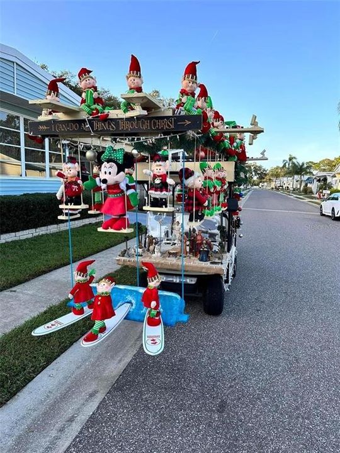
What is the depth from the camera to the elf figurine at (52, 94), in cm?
291.8
